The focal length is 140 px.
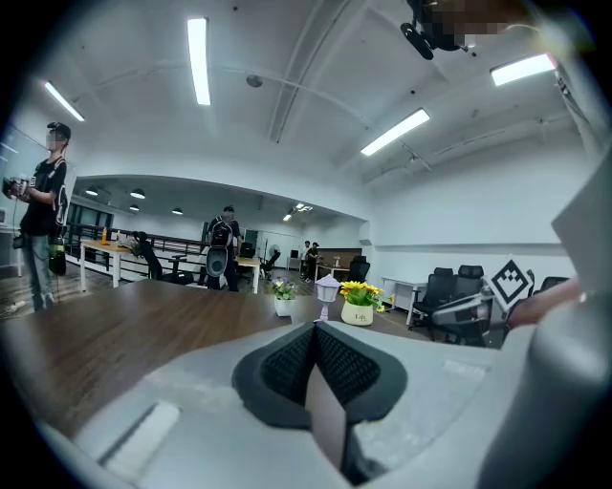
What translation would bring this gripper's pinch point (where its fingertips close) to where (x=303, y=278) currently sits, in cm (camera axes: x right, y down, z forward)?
(-22.0, 103.1, 501.8)

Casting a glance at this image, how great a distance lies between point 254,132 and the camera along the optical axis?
2.499m

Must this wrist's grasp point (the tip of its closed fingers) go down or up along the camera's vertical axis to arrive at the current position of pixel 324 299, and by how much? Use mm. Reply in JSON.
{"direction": "down", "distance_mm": 107}

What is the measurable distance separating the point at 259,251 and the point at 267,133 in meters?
3.581

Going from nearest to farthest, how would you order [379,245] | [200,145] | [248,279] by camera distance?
[200,145] < [379,245] < [248,279]

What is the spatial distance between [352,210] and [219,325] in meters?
3.571

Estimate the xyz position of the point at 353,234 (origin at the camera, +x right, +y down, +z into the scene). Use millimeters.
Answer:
(1323, -426, 4228)

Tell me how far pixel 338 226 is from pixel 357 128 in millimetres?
3100

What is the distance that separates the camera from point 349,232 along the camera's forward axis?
4389mm

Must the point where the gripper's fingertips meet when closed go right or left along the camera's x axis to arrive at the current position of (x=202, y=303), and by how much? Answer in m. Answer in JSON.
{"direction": "left", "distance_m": 0.450}

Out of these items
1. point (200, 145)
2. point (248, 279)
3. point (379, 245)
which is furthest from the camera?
point (248, 279)

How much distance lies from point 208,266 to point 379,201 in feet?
13.010

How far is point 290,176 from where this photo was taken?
114.47 inches

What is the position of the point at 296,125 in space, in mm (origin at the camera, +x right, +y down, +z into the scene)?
(-243, -2383, 2278)

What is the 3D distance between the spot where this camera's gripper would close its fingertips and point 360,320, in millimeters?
482

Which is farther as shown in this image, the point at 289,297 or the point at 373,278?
the point at 373,278

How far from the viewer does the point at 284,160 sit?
9.295 ft

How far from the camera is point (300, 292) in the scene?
143.97 inches

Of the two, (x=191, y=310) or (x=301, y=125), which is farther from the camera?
(x=301, y=125)

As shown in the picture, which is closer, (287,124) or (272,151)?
(287,124)

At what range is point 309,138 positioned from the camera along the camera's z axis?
8.570 ft

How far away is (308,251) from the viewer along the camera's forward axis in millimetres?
4954

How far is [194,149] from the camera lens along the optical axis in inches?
83.34

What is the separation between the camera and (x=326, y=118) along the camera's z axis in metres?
2.044

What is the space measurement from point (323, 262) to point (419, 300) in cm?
359.9

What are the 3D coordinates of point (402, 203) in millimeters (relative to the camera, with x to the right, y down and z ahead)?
(2097, -1016, 2863)

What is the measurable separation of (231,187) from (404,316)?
14.520 feet
